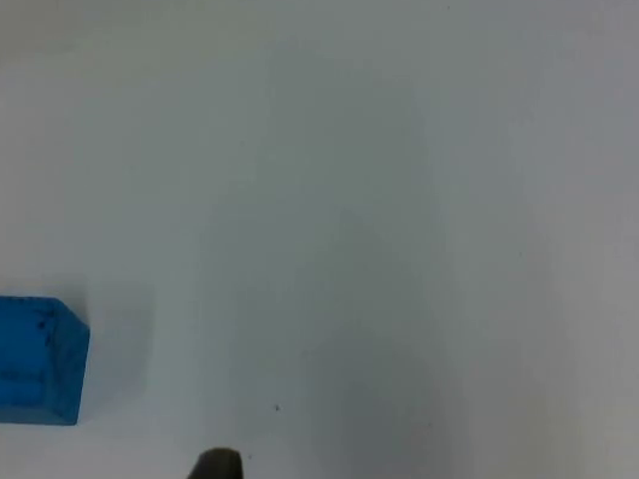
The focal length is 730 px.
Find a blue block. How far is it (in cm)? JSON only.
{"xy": [12, 352], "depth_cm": 32.4}
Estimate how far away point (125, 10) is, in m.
0.453
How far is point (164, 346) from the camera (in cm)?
37.5
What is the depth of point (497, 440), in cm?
35.3
